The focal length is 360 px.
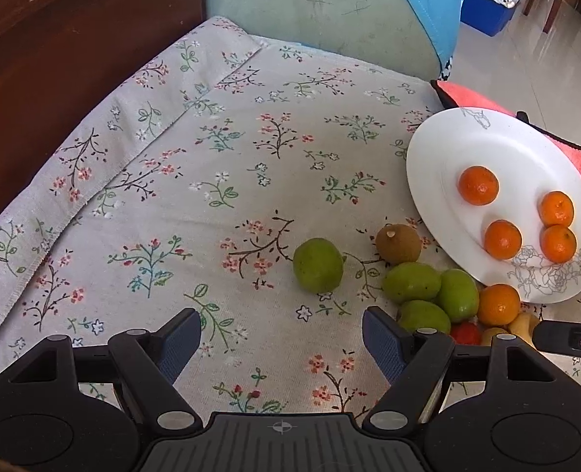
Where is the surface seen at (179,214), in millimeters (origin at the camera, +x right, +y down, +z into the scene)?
(-79, -15, 252)

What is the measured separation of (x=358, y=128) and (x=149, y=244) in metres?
0.214

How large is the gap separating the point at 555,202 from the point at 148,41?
1.347 feet

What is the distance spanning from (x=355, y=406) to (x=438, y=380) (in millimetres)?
133

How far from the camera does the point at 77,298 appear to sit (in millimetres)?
211

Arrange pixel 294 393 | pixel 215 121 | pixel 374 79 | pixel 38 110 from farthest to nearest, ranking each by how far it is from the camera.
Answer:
pixel 374 79 → pixel 215 121 → pixel 38 110 → pixel 294 393

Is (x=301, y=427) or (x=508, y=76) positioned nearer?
(x=301, y=427)

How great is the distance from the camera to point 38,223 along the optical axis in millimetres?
211

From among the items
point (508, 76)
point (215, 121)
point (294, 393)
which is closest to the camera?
point (294, 393)

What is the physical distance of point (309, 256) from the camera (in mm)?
213

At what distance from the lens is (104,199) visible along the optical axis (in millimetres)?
260

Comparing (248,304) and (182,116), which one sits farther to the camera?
(182,116)

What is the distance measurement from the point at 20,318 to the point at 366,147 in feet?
1.026

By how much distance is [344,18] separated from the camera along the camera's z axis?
1.242ft

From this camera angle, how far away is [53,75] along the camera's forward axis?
213 millimetres

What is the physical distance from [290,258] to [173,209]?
0.093 metres

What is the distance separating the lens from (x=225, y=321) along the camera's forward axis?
0.212 meters

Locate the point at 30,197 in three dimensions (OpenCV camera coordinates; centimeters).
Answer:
(-18.0, -2.6, 20.6)

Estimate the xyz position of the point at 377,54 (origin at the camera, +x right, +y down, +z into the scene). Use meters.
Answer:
(0.108, -0.223, 0.400)

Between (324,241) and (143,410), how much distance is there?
0.167 metres

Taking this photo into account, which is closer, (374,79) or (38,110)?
(38,110)

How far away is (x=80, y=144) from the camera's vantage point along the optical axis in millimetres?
239

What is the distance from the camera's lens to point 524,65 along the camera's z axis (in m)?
1.249
